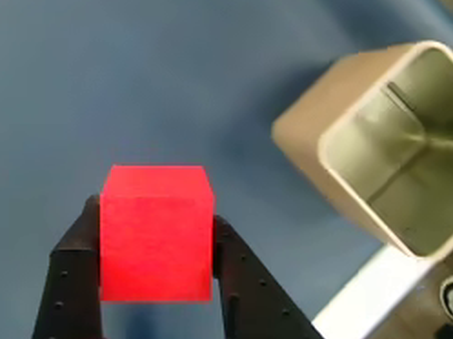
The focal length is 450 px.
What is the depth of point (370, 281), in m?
0.314
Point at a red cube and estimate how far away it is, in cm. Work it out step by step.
Location: (157, 206)
Opposite edges: (100, 234), (211, 234)
Span in pixels = 211 − 100 = 111 px
Real span ≈ 3.2 cm
Depth = focal length × real span ÷ span in pixels = 450 × 3.2 ÷ 111 = 13.0 cm
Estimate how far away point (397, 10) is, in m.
0.278
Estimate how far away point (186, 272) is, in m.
0.130
